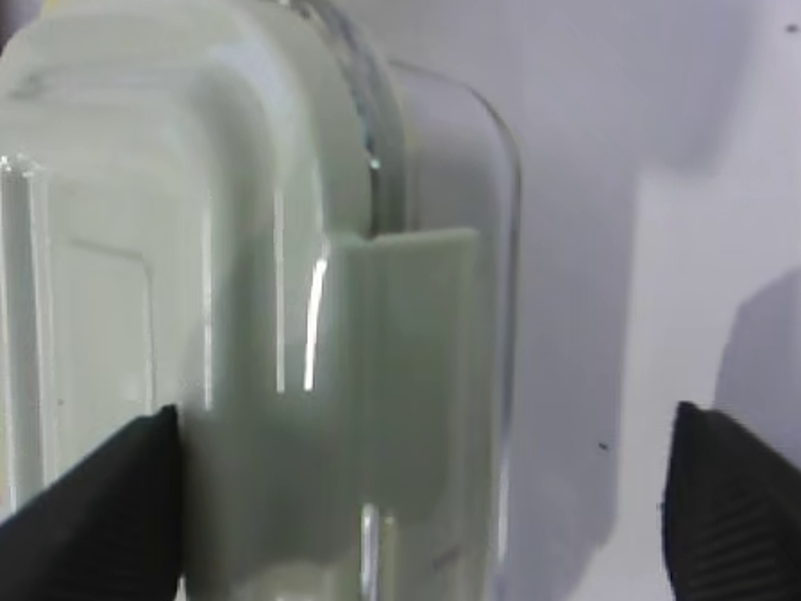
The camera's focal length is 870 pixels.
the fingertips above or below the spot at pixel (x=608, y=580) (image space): Above.
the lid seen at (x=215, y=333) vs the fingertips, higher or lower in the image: Higher.
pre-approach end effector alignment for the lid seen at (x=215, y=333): 2.5 centimetres left, 2.5 centimetres up.
